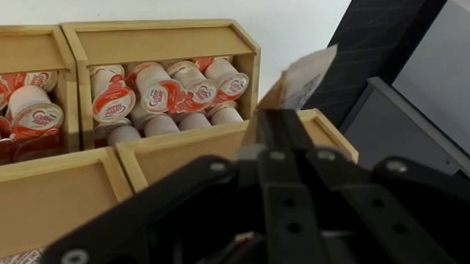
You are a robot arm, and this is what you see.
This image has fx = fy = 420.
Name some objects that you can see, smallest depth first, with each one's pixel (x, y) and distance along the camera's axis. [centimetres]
- wooden storage box: [145, 161]; 24.7 cm
- white creamer cup: [30, 107]; 28.8 cm
- white creamer cup: [112, 100]; 31.6 cm
- wooden storage box: [92, 44]; 32.2 cm
- white creamer cup: [158, 92]; 33.5 cm
- white creamer cup: [125, 134]; 33.6 cm
- white creamer cup: [160, 124]; 34.6 cm
- white creamer cup: [193, 120]; 36.5 cm
- white creamer cup: [231, 83]; 37.1 cm
- white creamer cup: [226, 115]; 38.1 cm

